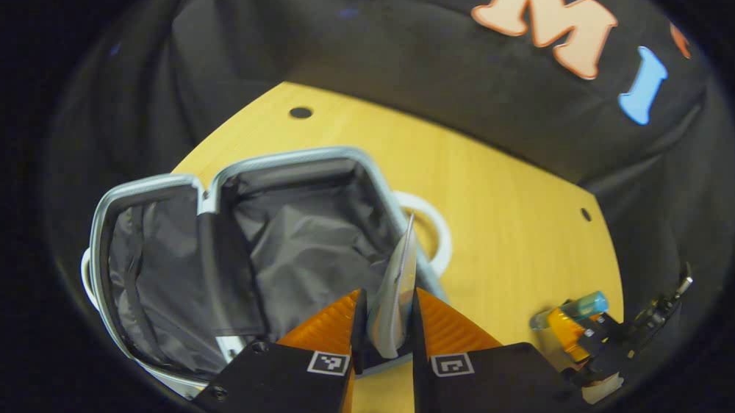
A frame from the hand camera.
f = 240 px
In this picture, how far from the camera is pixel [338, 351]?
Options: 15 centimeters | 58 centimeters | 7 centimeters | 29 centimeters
7 centimeters

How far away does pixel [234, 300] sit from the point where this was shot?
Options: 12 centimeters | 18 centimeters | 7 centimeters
18 centimeters

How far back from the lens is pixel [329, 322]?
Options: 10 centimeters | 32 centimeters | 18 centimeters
10 centimeters

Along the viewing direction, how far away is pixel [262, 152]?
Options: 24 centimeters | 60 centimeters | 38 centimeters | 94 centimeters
38 centimeters

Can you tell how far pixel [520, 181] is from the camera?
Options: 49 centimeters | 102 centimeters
49 centimeters

